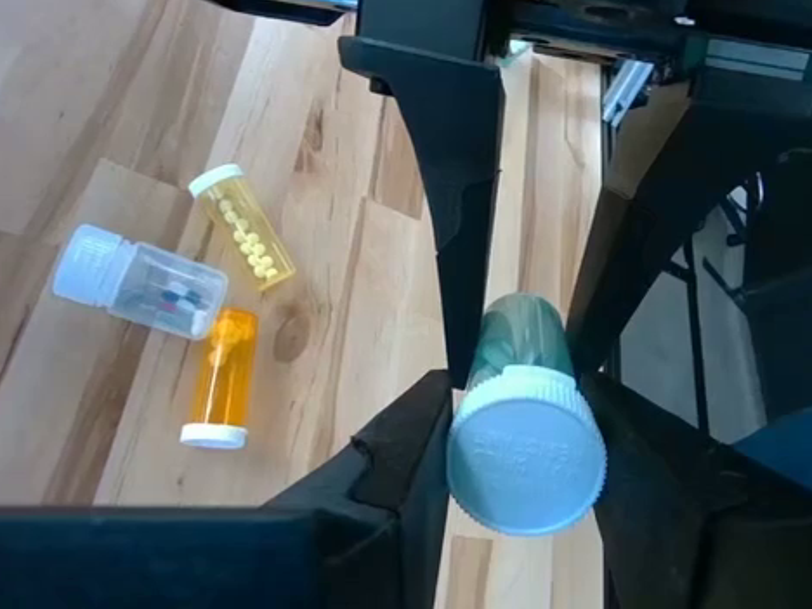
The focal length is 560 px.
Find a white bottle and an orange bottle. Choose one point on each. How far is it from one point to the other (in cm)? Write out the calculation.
White bottle: at (155, 288), depth ≈ 24.6 cm
Orange bottle: at (214, 429), depth ≈ 24.3 cm
Gap across the image ≈ 6.7 cm
Depth gap = 24.6 - 24.3 = 0.3 cm
Straight-line distance = sqrt(gap across the image^2 + depth gap^2) = sqrt(6.7^2 + 0.3^2) = 6.7 cm
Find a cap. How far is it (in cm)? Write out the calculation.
Pixel: (526, 446)
Edge pixels: (526, 366), (526, 535)
Size in pixels = 535 - 366 = 169 px
Actual size ≈ 2.6 cm
Depth = focal length * actual size / size in pixels = 560 * 2.6 / 169 = 8.6 cm
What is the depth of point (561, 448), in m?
0.09
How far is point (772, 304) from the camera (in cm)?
223.6
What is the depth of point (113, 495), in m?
0.24
